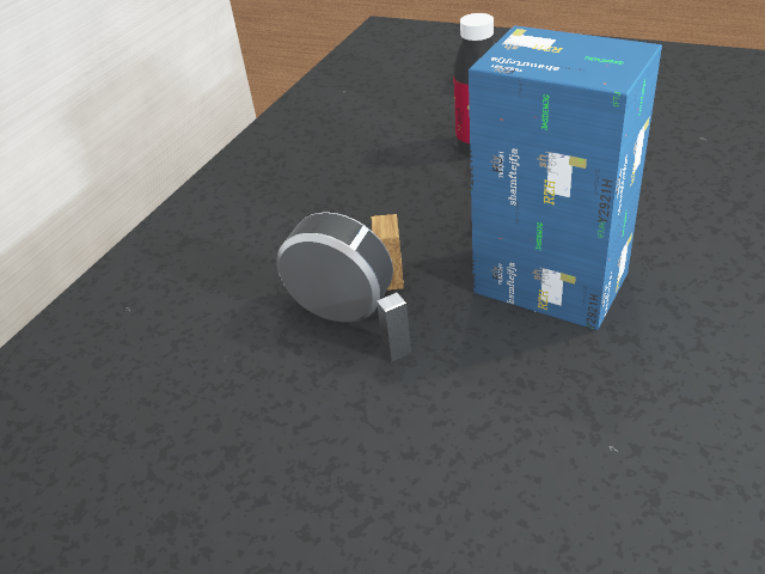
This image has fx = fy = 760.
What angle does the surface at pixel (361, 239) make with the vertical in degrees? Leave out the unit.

51

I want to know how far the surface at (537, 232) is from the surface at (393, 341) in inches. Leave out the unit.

5.0

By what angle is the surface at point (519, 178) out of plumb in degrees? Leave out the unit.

0

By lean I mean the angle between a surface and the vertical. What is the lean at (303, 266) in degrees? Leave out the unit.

0

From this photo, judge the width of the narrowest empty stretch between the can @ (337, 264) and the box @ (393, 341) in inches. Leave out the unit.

0.7

